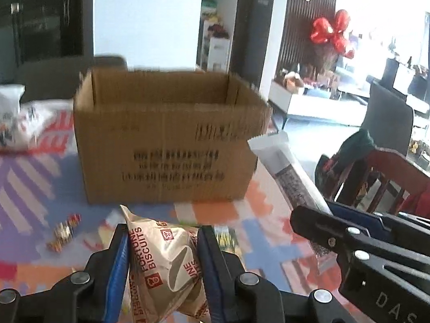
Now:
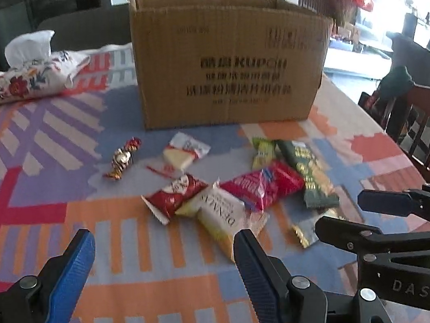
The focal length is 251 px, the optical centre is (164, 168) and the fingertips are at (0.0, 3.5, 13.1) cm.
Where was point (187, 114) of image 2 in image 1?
[124, 194]
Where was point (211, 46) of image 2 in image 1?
[142, 142]
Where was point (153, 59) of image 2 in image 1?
[91, 150]
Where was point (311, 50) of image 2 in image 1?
[246, 140]
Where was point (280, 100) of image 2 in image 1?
[213, 184]
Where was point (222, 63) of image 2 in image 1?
[154, 156]
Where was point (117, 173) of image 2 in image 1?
[57, 245]
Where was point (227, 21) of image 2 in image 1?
[157, 121]
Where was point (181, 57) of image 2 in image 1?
[116, 150]
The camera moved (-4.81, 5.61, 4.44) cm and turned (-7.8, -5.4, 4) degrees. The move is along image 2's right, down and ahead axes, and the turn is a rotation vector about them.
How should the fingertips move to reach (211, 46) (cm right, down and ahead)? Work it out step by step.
Same point in image 1: (142, 142)
Lens distortion: too large to triangulate
Estimated depth ≈ 22.6 cm
Right of the camera ≈ 4.7 cm
Down from the camera ≈ -12.2 cm
From the fingertips = (right, down, depth) - fingertips = (4.7, -12.2, 22.6) - (0.0, 3.5, 13.1) = (4.7, -15.7, 9.5) cm
Between the fingers? no
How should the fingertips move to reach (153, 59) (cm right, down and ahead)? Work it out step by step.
Same point in image 1: (91, 150)
Lens distortion: too large to triangulate
Estimated depth ≈ 23.3 cm
Right of the camera ≈ -1.1 cm
Down from the camera ≈ -10.9 cm
From the fingertips = (right, down, depth) - fingertips = (-1.1, -10.9, 23.3) - (0.0, 3.5, 13.1) = (-1.1, -14.4, 10.2) cm
Between the fingers? no
